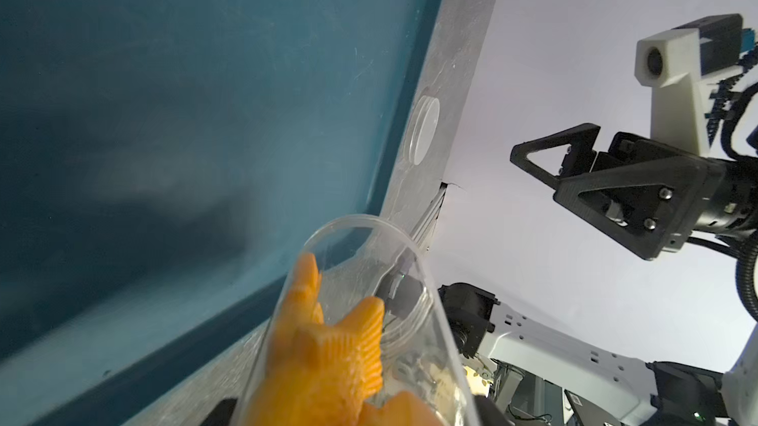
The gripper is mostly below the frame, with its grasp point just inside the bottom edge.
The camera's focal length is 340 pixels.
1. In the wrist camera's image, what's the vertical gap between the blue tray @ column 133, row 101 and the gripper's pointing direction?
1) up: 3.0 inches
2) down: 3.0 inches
1) up: 3.0 inches
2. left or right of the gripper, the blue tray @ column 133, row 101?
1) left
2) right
1) left
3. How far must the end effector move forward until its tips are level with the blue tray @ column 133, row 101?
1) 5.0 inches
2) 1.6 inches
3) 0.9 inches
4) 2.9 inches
3) 0.9 inches
